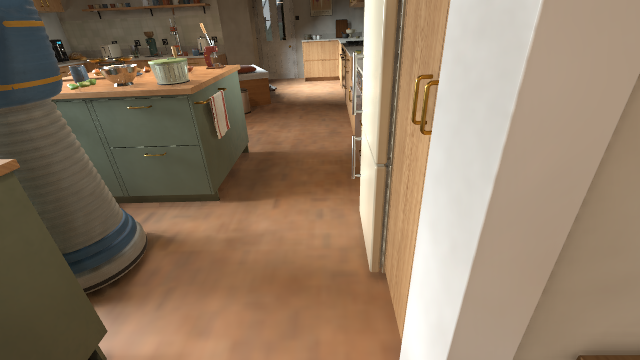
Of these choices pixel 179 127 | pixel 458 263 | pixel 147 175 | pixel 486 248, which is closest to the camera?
pixel 486 248

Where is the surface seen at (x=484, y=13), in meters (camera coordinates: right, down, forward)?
(0.126, -0.127, 0.225)

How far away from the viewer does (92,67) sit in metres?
4.21

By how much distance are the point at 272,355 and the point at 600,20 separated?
142.1 cm

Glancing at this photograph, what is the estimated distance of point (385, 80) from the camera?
1120 mm

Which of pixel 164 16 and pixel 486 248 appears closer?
pixel 486 248

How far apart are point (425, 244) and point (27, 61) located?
1.68 metres

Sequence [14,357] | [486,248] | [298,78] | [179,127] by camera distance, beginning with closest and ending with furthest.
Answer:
[486,248] < [14,357] < [179,127] < [298,78]

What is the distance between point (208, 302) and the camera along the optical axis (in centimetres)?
151.2

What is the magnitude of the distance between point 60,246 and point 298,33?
22.895 feet

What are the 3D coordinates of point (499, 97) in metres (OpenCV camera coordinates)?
(0.127, -0.058, 0.208)

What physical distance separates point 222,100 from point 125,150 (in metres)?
0.78

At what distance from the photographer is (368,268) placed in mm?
1673

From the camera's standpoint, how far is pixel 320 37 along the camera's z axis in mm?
6842

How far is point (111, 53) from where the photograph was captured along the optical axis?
4.27 m

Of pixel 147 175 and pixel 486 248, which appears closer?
pixel 486 248

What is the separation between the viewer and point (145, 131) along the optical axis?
81.23 inches

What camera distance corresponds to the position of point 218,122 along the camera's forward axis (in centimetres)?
221.4

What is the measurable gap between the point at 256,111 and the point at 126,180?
2.88 metres

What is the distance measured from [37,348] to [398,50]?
1.60 m

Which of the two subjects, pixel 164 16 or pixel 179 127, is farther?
pixel 164 16

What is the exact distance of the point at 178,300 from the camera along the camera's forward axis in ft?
5.02

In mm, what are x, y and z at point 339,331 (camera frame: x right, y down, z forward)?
(89, 690, 1340)
